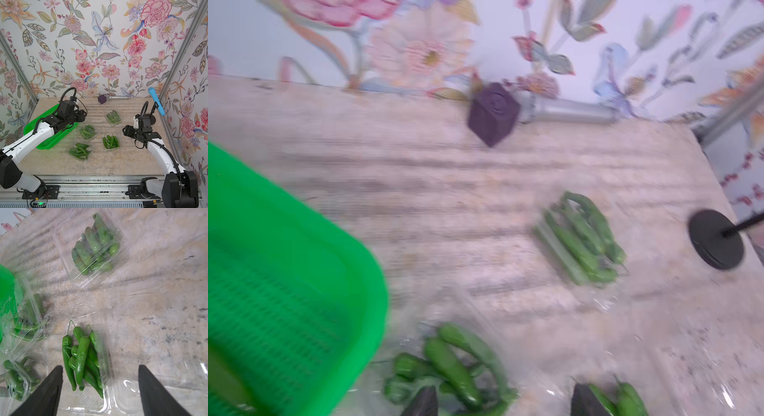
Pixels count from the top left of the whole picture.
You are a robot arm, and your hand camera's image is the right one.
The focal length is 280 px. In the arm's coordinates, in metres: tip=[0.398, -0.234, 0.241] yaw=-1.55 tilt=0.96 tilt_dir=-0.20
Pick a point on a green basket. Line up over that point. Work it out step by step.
Green basket: at (251, 224)
Where the gripper would land: (437, 396)
Gap right in the picture ~ -0.188 m
Gap up in the picture ~ 0.133 m
Picture right, in the arm's axes = (cos(yaw), sin(yaw)) = (cos(-1.55), sin(-1.55)) = (0.021, -1.000)
Picture up, in the arm's axes = (-sin(yaw), cos(yaw)) = (1.000, 0.021)
Move = gap right * picture right + gap up * picture up = -0.188 * (0.021, -1.000) + 0.133 * (1.000, 0.021) = (0.129, 0.191) m
New position = tip + move = (0.398, -0.234) + (0.129, 0.191) = (0.527, -0.043) m
Length of the move = sqrt(0.129**2 + 0.191**2) = 0.230 m
Lined up before the move (within 0.02 m)? 0.230 >= 0.02, so no
